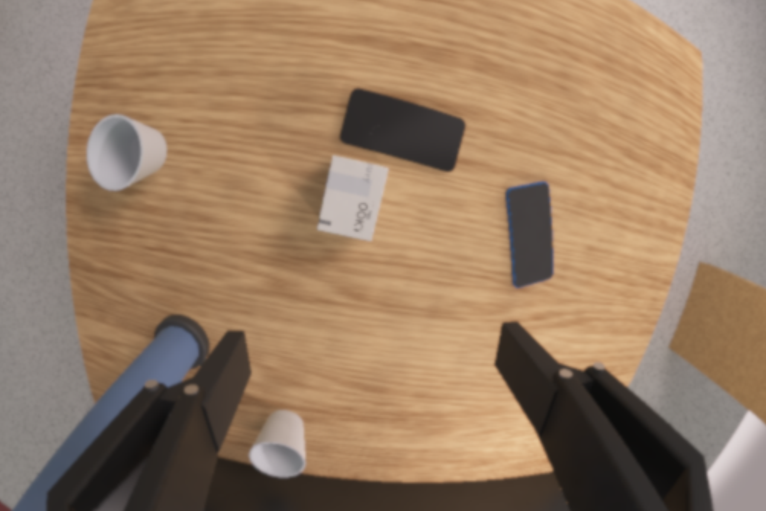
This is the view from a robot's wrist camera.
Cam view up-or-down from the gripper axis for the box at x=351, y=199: up
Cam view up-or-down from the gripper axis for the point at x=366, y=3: up
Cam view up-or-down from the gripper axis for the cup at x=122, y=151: up
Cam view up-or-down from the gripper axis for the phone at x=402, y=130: up
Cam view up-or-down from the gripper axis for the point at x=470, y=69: up
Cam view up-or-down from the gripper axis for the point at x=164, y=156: up
